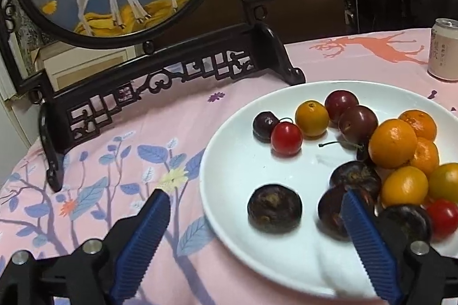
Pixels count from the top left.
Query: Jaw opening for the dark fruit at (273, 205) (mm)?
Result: Roughly 40 millimetres.
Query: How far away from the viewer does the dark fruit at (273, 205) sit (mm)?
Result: It's about 190 millimetres away.
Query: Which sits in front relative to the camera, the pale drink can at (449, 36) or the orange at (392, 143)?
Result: The orange is in front.
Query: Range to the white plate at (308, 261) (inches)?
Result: About 6.6 inches.
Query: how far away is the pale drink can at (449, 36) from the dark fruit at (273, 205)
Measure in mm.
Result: Approximately 354 millimetres.
